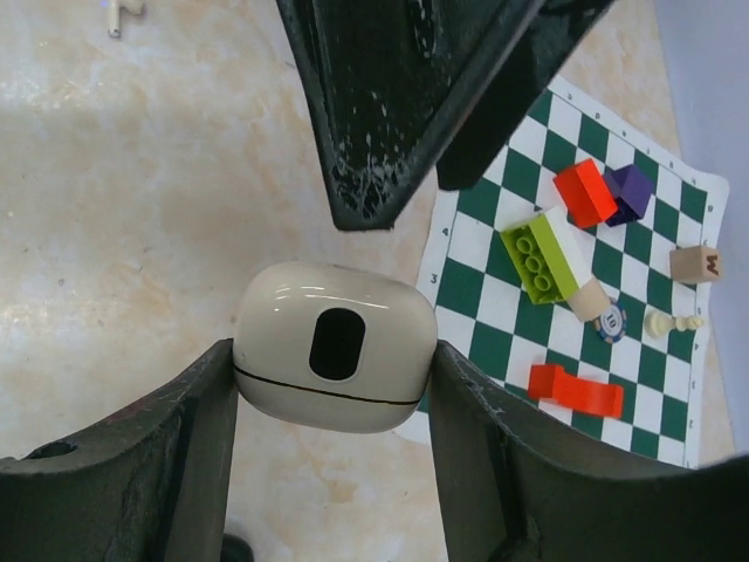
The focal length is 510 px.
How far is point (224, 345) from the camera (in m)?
0.14
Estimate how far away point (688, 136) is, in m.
0.54
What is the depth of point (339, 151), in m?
0.10
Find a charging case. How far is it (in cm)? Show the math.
Position in the image: (334, 342)
Endpoints: (236, 328), (429, 367)
Span in pixels = sqrt((429 - 236)^2 + (367 - 328)^2) = 197 px
Physical span: about 5.0 cm
Distance = focal length * physical span / span in pixels = 510 * 5.0 / 197 = 12.9 cm
